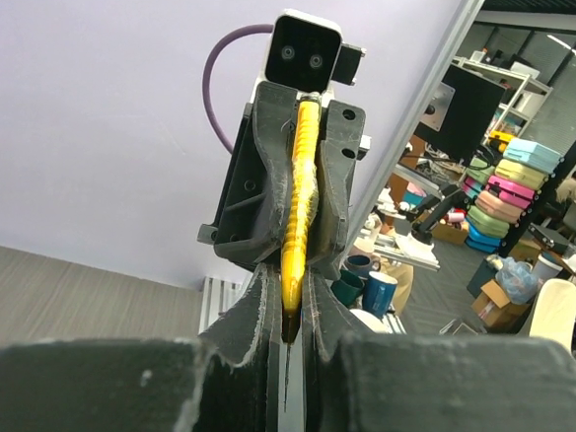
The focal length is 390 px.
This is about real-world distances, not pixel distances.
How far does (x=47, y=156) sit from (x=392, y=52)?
28.16 inches

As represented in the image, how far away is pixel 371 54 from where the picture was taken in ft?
2.494

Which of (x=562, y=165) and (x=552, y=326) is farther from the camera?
(x=562, y=165)

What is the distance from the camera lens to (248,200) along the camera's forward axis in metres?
0.194

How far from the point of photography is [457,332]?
106.04 inches

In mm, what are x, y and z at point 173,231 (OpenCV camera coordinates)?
(-262, 35, 891)

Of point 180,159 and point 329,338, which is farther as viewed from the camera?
point 180,159

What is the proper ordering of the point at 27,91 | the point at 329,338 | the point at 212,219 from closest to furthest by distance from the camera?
the point at 329,338
the point at 27,91
the point at 212,219

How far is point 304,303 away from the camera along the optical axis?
0.334 feet

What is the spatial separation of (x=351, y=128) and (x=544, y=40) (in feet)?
19.789

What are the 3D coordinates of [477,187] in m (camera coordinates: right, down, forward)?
(2.294, -0.340, 4.602)

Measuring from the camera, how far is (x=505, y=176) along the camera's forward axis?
415.8 centimetres

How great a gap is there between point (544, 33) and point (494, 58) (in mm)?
619

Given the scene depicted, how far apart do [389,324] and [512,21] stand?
5.526 metres

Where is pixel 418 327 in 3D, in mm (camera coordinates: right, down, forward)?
(930, 796, 2707)

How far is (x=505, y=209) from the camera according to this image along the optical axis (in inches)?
165.48

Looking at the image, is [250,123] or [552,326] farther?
[552,326]

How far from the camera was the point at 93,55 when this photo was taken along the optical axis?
70.6cm

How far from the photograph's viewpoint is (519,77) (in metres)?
4.612

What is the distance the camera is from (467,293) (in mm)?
3501

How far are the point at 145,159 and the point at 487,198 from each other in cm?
433.1

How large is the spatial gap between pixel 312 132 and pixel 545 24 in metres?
5.935

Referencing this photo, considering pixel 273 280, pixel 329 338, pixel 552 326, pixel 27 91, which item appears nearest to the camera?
pixel 329 338
